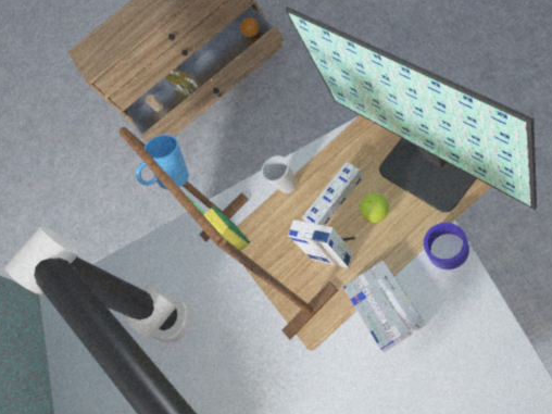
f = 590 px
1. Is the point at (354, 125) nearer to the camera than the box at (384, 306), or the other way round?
That's the box at (384, 306).
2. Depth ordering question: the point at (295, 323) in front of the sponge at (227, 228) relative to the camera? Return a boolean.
false
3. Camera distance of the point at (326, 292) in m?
About 1.38 metres from the camera.
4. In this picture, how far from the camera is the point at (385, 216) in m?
It's about 1.38 metres away.
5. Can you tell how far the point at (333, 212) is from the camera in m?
Around 1.46 metres.
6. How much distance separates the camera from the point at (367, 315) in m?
Close to 1.29 metres.
